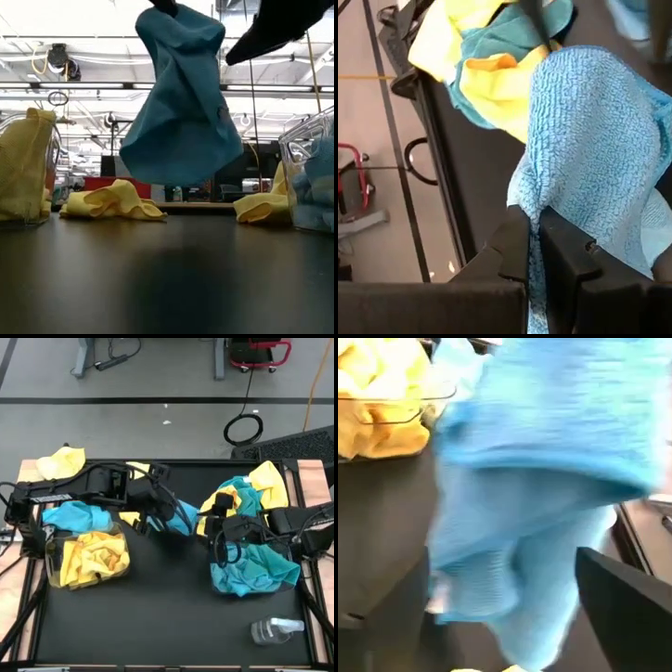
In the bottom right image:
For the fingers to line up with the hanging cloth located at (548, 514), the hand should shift 1.6 centimeters right.
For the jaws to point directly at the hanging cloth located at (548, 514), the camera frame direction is up.
